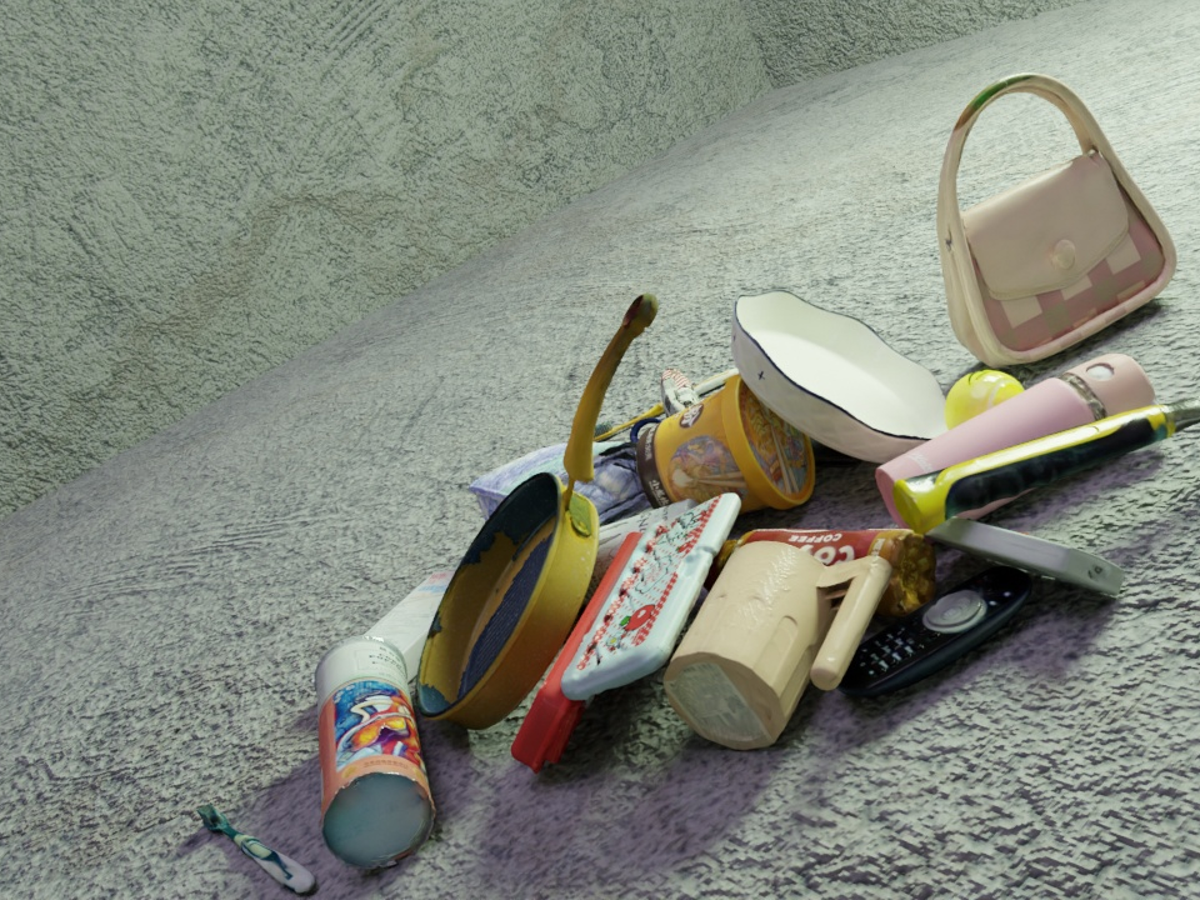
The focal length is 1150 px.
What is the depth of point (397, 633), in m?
0.983
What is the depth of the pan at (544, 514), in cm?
81.6
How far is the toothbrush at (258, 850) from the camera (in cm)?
80.2
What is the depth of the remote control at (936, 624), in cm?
69.0
